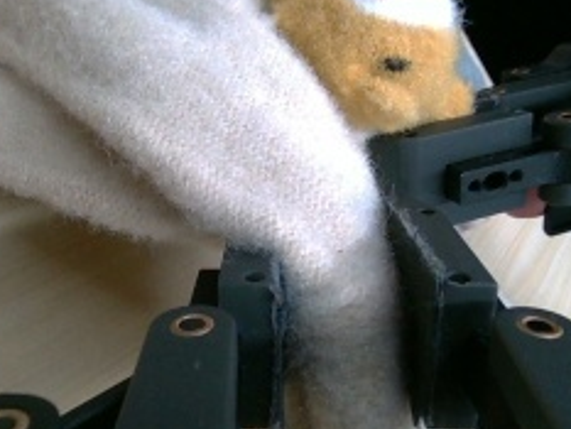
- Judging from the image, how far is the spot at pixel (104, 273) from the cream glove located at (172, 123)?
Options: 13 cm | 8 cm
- 8 cm
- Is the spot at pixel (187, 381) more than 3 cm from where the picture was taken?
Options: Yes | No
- Yes
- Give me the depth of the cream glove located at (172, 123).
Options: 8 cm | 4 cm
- 8 cm
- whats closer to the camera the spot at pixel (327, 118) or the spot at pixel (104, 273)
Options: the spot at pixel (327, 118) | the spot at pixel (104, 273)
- the spot at pixel (327, 118)
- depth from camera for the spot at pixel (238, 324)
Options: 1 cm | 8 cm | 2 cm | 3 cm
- 8 cm
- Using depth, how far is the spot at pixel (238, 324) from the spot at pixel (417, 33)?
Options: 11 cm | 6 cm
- 6 cm
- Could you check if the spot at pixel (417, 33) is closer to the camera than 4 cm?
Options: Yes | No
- No
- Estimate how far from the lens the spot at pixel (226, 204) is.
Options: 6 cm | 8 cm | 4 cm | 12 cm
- 8 cm
